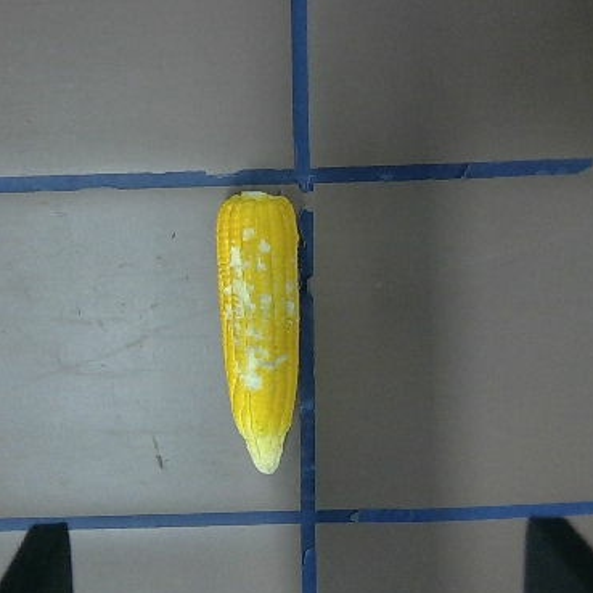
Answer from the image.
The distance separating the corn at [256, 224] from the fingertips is 28.4 cm.
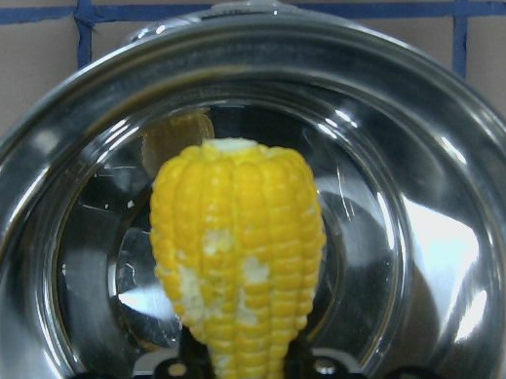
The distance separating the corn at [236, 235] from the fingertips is 5.5 cm.
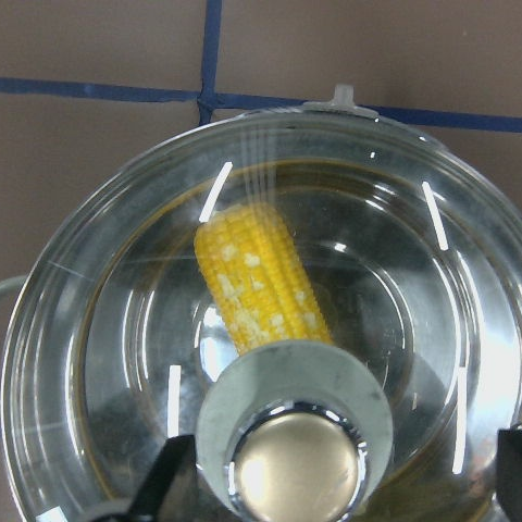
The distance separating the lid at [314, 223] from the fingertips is 13.0 cm.
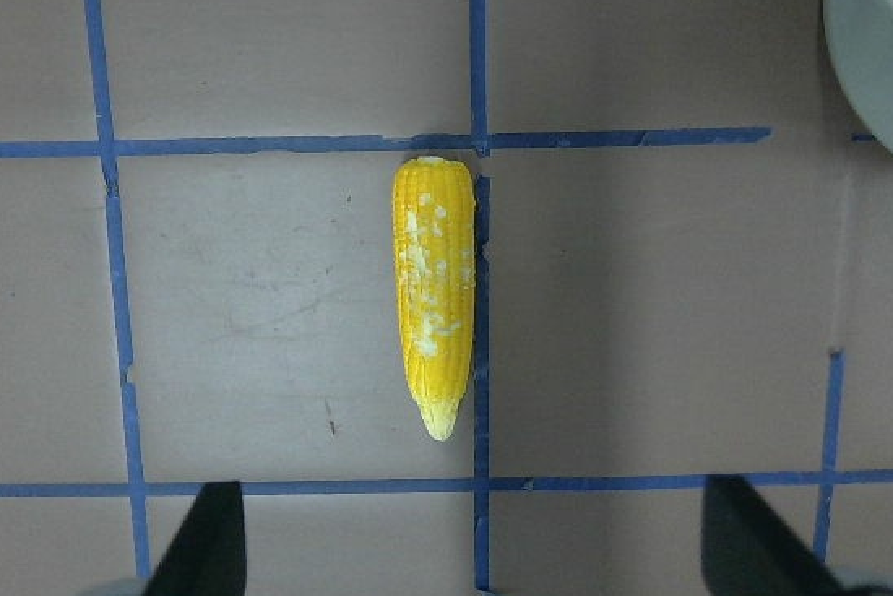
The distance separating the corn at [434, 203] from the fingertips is 28.2 cm.
